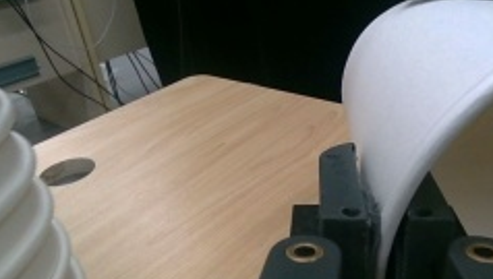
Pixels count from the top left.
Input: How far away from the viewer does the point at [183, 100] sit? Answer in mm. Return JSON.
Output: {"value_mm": 585}
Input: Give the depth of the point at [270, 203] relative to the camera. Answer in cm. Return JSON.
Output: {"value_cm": 36.8}
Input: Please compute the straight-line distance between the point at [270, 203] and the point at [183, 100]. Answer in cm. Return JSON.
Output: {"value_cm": 25.8}
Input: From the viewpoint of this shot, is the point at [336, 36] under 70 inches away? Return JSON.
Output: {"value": true}
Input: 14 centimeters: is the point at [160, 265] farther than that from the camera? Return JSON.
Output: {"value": true}
